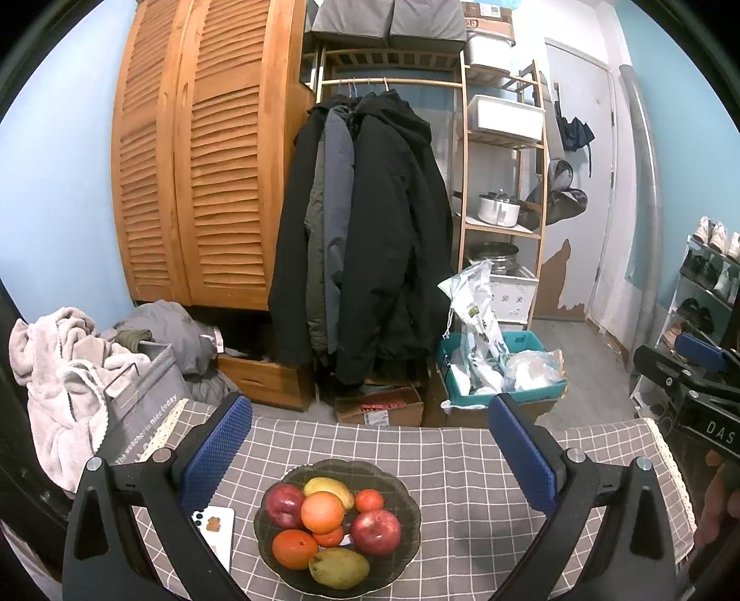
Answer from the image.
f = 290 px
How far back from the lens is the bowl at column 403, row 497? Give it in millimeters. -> 367 mm
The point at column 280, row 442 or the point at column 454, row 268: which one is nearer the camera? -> the point at column 280, row 442
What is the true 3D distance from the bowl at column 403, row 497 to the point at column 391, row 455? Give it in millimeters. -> 109 mm
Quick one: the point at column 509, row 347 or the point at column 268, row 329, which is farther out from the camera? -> the point at column 268, row 329
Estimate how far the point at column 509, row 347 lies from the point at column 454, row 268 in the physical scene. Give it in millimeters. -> 334 mm
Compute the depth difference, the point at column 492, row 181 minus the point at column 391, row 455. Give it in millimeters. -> 535 mm
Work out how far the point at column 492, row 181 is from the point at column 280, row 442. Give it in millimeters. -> 1169 mm
